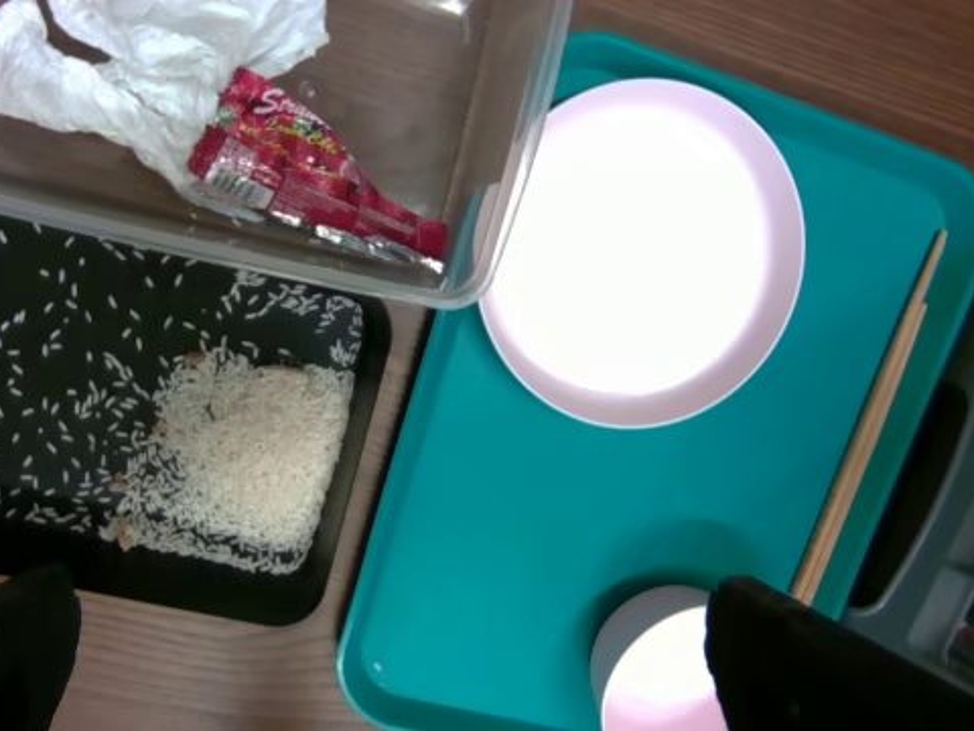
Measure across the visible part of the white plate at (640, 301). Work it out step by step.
Real size: about 18.6 cm
Edges: (594, 424), (714, 93)
Apparent size = sqrt((714 - 594)^2 + (424 - 93)^2) = 352 px
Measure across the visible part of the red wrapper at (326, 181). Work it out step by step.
Real size: about 12.4 cm
Edges: (215, 126), (445, 241)
Apparent size = sqrt((445 - 215)^2 + (241 - 126)^2) = 257 px
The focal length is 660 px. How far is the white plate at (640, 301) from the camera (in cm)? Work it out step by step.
Depth = focal length * real size / apparent size = 660 * 18.6 / 352 = 34.9 cm
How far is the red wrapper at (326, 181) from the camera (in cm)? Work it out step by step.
Depth = focal length * real size / apparent size = 660 * 12.4 / 257 = 31.8 cm
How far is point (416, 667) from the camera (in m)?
0.401
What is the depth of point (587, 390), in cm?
37.9
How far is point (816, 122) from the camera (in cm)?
36.3
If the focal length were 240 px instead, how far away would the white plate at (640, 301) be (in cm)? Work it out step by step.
Depth = focal length * real size / apparent size = 240 * 18.6 / 352 = 12.7 cm
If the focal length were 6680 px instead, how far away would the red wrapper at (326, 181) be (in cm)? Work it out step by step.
Depth = focal length * real size / apparent size = 6680 * 12.4 / 257 = 322.3 cm
